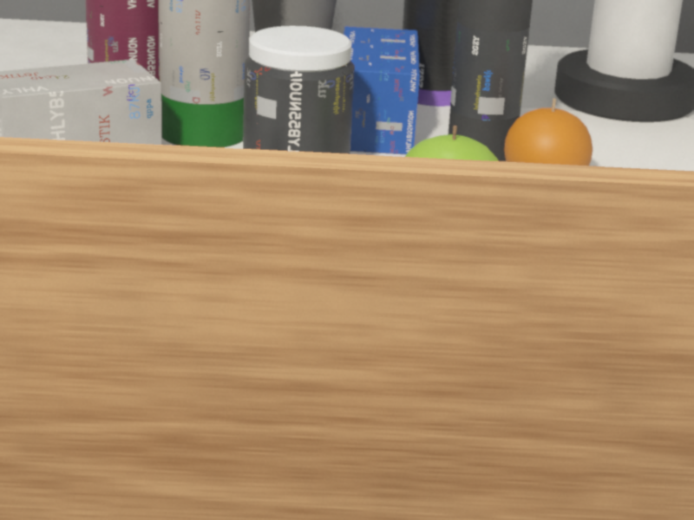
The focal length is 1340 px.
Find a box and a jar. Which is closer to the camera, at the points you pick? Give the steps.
Box: pixel (383, 89), depth ~ 112.7 cm
Jar: pixel (298, 91), depth ~ 100.3 cm
Depths: 100.3 < 112.7
Closer to the camera: jar
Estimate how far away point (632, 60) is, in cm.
126.5
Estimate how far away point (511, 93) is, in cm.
111.7
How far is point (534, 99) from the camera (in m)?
1.316
